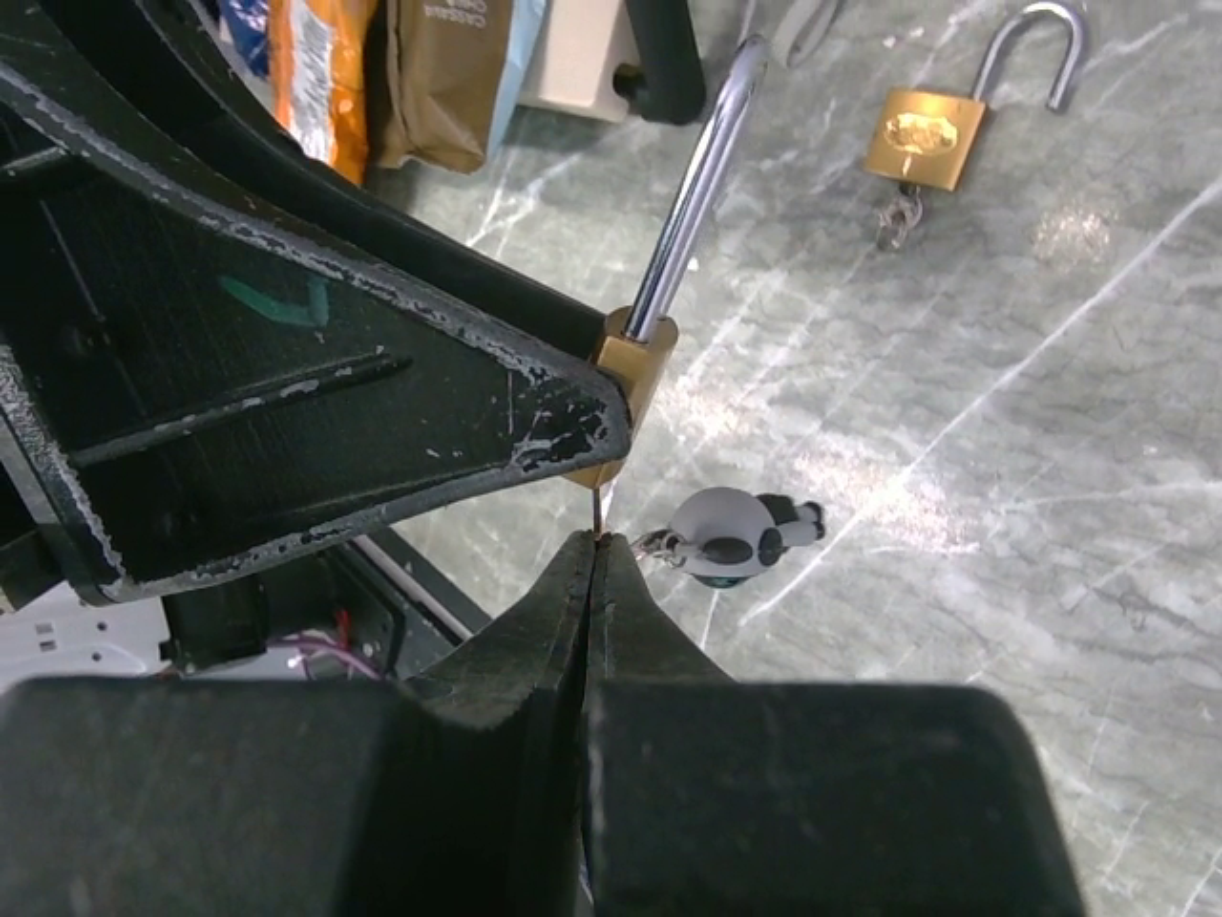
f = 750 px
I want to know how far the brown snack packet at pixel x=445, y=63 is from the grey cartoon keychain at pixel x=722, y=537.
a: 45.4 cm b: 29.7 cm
b
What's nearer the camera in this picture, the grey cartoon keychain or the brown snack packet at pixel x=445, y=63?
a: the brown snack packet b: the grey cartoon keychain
b
